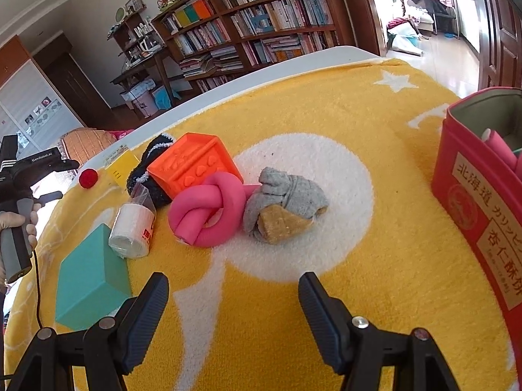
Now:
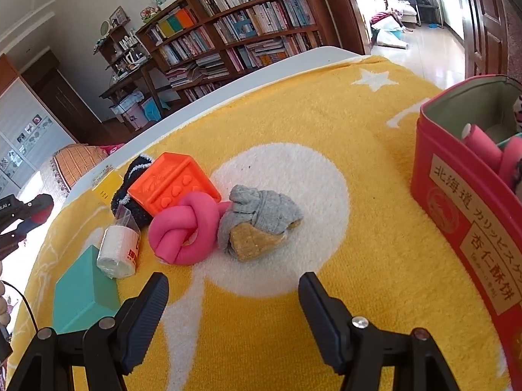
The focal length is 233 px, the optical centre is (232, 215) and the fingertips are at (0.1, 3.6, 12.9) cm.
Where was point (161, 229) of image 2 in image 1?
[184, 207]
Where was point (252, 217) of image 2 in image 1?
[283, 200]
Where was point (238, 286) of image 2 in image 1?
[261, 270]
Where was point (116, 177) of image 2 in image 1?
[131, 157]
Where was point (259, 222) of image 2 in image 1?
[290, 204]
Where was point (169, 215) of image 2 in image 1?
[193, 194]
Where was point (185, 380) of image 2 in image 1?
[201, 367]
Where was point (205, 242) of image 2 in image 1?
[230, 223]
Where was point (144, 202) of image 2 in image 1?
[166, 179]
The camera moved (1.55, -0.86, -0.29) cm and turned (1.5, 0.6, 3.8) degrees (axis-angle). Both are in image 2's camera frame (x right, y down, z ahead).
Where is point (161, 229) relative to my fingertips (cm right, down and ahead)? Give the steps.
Match in image 1: (184, 207)
Lens distortion: too large to triangulate
Depth: about 16.3 cm
Right of the camera = (x - centre x) * depth / focal length = (161 - 232) * 16.3 / 233 = -5.0 cm
Down from the camera = (y - centre y) * depth / focal length = (229 - 215) * 16.3 / 233 = 1.0 cm
From the fingertips = (right, down, depth) - fingertips = (-5.0, 1.0, 16.3) - (0.1, 3.6, 12.9) = (-5.1, -2.6, 3.4) cm
Between the fingers? no
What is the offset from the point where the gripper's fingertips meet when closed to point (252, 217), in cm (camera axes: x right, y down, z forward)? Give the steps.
Match in image 1: (283, 200)
Lens distortion: small
Without the rotation = (283, 200) rotated by (-1.5, -0.6, -3.8) degrees = (279, 203)
Shift in x = 279 - 252 = 27 px
Pixels from centre = 279 - 232 = 47 px
Depth = (focal length * move right - pixels from centre * move ahead) / shift = (233 * 1.55 - 47 * (-0.29)) / 27 = (361.15 - (-13.63)) / 27 = 374.78 / 27 = 13.9 cm
Right of the camera = (x - centre x) * depth / focal length = (252 - 232) * 13.9 / 233 = 1.2 cm
Down from the camera = (y - centre y) * depth / focal length = (217 - 215) * 13.9 / 233 = 0.1 cm
From the fingertips = (right, down, depth) - fingertips = (1.2, 0.1, 13.9) - (0.1, 3.6, 12.9) = (1.1, -3.5, 1.0) cm
Between the fingers? no
